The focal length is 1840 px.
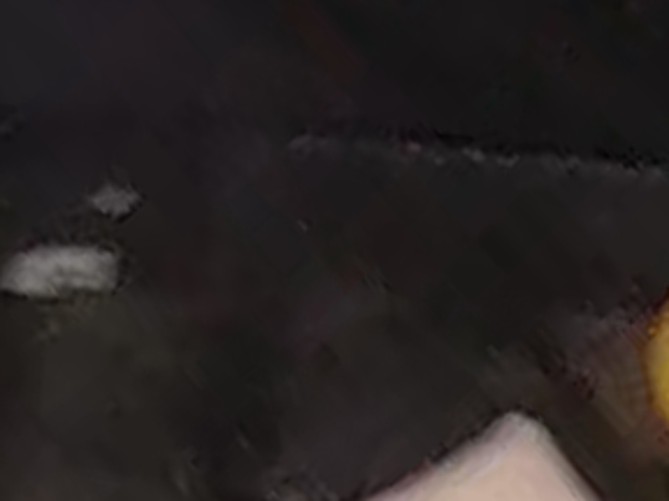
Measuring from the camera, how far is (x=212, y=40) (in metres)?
0.71

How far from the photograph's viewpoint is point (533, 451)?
647 millimetres

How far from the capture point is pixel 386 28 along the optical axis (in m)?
0.71

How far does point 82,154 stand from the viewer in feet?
2.45

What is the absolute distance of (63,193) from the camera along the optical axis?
2.460 feet

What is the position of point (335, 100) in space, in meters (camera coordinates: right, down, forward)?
(0.001, -0.059, 0.730)

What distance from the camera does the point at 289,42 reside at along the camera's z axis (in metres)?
0.72

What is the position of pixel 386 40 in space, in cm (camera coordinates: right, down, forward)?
(2.0, -8.1, 71.0)

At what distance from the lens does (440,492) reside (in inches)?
24.84

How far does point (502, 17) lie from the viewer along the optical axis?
2.264ft

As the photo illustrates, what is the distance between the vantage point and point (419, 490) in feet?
2.08
